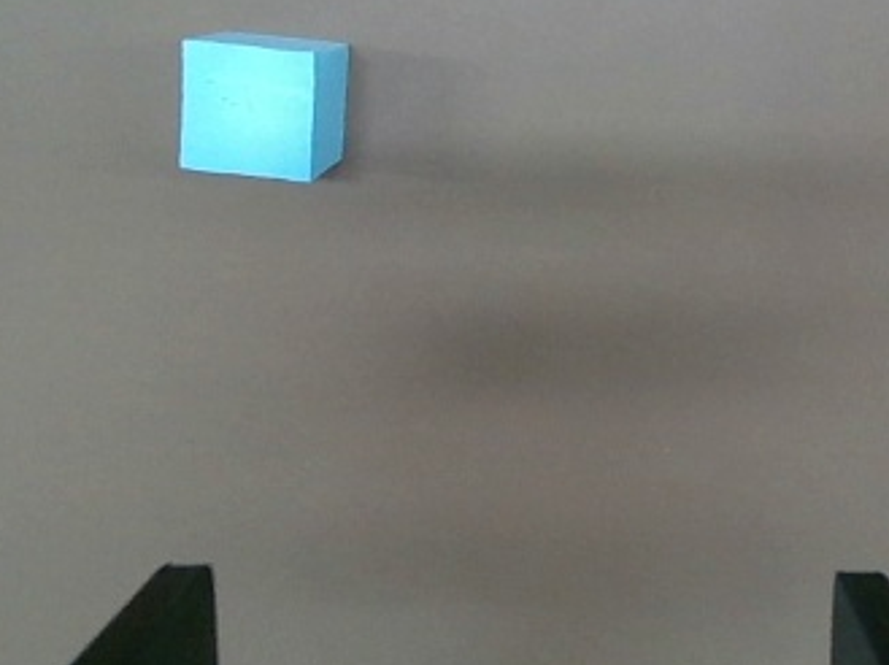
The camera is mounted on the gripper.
left or right from the fingertips to the blue block:
left
the blue block approach depth from the fingertips:
12 inches
the blue block offset above or below gripper aim (wrist camera):
3 inches up
